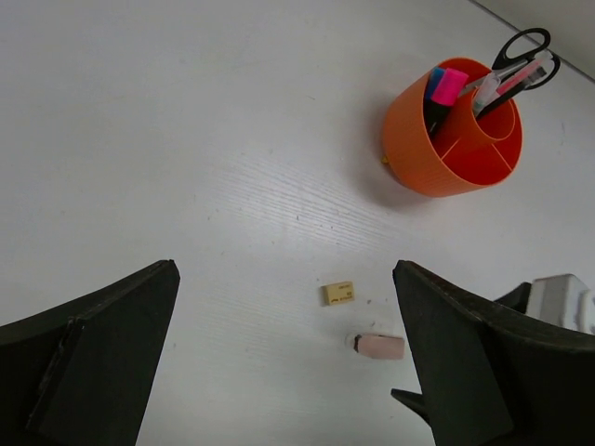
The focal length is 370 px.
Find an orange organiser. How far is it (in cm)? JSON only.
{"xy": [471, 155], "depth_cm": 42.0}
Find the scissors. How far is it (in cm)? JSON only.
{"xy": [505, 65], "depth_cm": 41.0}
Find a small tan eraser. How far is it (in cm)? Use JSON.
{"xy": [339, 293], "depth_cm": 40.2}
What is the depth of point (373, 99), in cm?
46.6
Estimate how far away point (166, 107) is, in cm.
37.0
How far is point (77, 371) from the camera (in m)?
0.084
